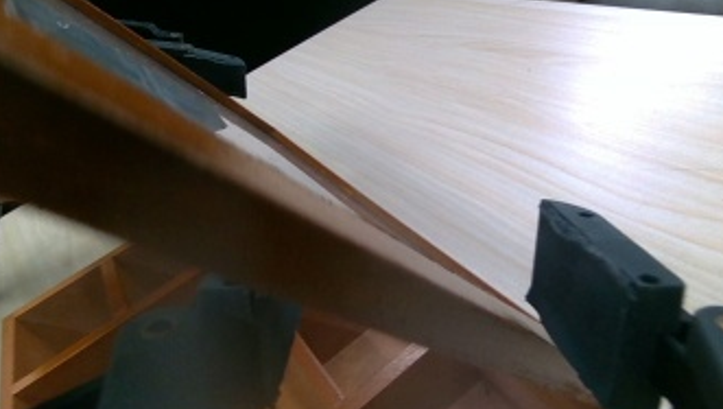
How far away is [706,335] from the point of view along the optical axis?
0.207 feet

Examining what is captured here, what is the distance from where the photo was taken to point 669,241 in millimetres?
244

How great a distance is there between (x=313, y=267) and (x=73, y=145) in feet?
0.10

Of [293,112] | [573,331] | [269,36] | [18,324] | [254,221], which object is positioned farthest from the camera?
[269,36]

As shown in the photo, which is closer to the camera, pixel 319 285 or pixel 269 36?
pixel 319 285

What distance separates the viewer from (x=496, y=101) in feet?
1.29

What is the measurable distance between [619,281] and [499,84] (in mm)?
368

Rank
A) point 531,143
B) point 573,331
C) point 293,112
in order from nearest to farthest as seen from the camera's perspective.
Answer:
point 573,331 → point 531,143 → point 293,112

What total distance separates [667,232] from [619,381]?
214 mm

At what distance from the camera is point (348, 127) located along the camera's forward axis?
17.12 inches

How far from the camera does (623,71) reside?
0.37m

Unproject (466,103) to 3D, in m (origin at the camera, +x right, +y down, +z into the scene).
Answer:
(0.090, -0.086, 0.405)

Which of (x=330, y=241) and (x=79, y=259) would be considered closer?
(x=330, y=241)

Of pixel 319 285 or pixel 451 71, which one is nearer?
pixel 319 285

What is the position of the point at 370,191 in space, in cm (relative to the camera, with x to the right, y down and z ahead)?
(0.7, -1.0, 35.5)

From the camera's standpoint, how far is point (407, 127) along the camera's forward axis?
40.5cm

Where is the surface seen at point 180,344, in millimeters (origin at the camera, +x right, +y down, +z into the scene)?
(-25, 19, 66)

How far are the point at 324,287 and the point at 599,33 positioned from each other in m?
0.46

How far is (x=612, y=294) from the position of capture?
73 millimetres

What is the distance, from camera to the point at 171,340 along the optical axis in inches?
2.61

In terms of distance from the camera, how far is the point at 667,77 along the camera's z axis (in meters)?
0.35

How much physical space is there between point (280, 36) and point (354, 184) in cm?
78.2
